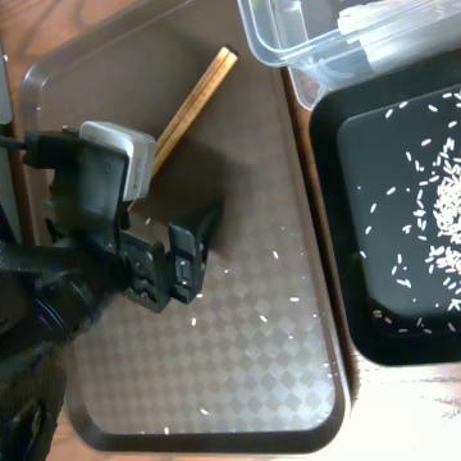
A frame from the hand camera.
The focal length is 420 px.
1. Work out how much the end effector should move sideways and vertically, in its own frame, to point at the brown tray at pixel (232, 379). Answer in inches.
left 1.1 in / down 7.7 in
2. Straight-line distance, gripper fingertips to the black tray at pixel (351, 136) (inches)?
10.0 in
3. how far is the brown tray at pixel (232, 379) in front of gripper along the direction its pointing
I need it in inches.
7.9 in
